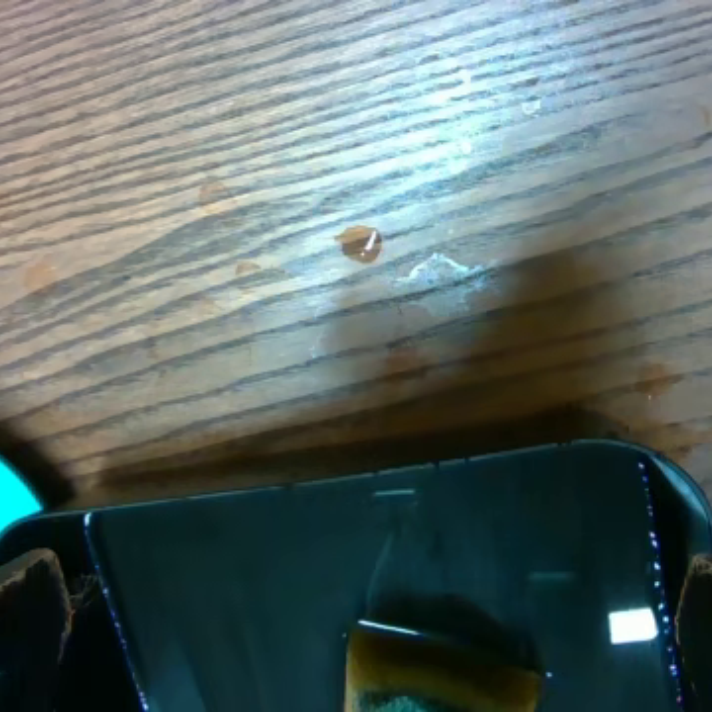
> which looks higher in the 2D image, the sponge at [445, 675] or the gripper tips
The gripper tips.
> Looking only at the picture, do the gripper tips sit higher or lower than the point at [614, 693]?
Higher.
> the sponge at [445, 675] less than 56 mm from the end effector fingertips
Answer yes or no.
No.
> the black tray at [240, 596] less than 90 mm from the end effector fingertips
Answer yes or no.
No.
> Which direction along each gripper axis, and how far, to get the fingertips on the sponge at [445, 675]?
21 mm to the right / 85 mm down / 54 mm forward.
